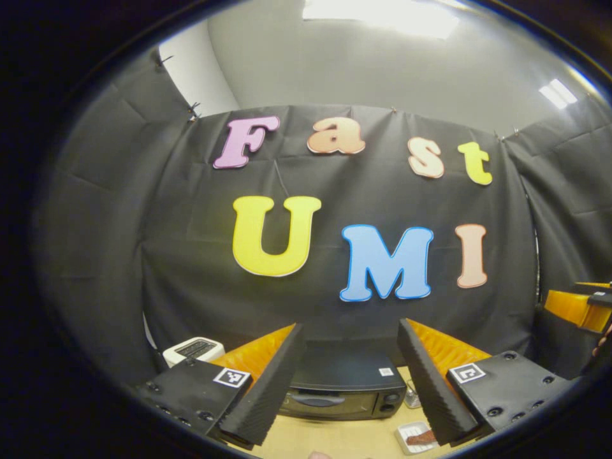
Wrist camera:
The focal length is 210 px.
Tell me the distance from the viewpoint to the spot at (372, 330).
A. 63.4 cm B. 107.6 cm
A. 63.4 cm
distance the spot at (372, 330) and the spot at (447, 278)
A. 8.8 cm B. 78.3 cm C. 37.8 cm D. 18.3 cm
C. 37.8 cm
What's the distance between the spot at (204, 345) and the spot at (408, 99)?
A. 266.9 cm B. 70.1 cm C. 136.8 cm D. 35.9 cm
A. 266.9 cm
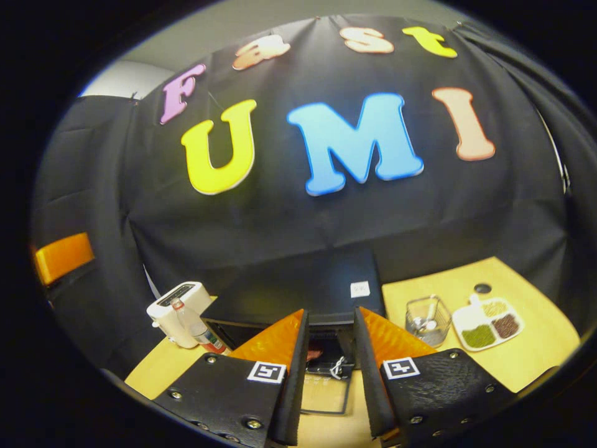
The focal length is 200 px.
Tell me the distance from the viewpoint to the spot at (291, 376).
A. 6.3 cm B. 10.7 cm
A. 6.3 cm
distance the spot at (295, 241) and the spot at (171, 285)
A. 33.6 cm B. 58.0 cm
B. 58.0 cm
What's the distance between the spot at (447, 153) and the spot at (403, 267)?
A. 41.5 cm B. 27.8 cm C. 18.6 cm D. 12.4 cm
A. 41.5 cm
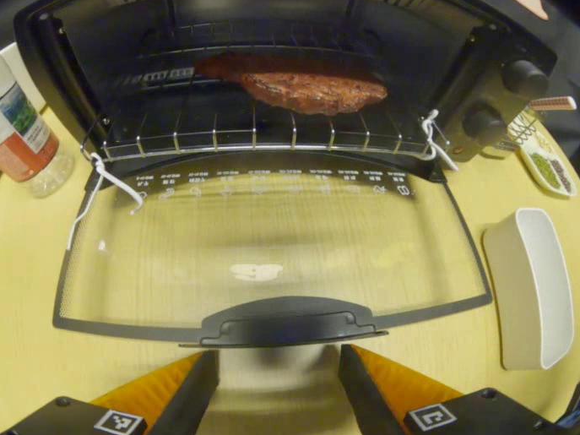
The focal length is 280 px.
Tell me the distance from the viewpoint to the spot at (350, 248).
A. 18.1 cm B. 10.6 cm C. 30.6 cm D. 6.3 cm
A. 18.1 cm
distance the spot at (135, 316) and the spot at (305, 346)
A. 11.1 cm B. 23.2 cm C. 5.3 cm D. 2.5 cm
A. 11.1 cm
What's the distance between the spot at (262, 195) and the spot at (254, 393)?
A. 15.2 cm B. 30.8 cm C. 21.6 cm D. 10.7 cm
A. 15.2 cm
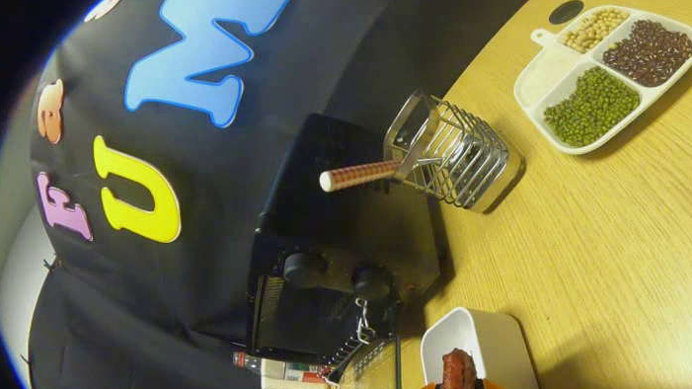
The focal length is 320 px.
Tell me the distance from the viewpoint to the spot at (418, 145).
A. 40.0 cm B. 7.0 cm C. 22.3 cm D. 12.5 cm
C. 22.3 cm
distance the spot at (269, 88) and the spot at (418, 145)
A. 40.6 cm B. 83.3 cm C. 19.8 cm
A. 40.6 cm
What's the distance between the spot at (391, 305) and the spot at (321, 46)?
A. 97.7 cm B. 45.0 cm C. 20.7 cm
B. 45.0 cm
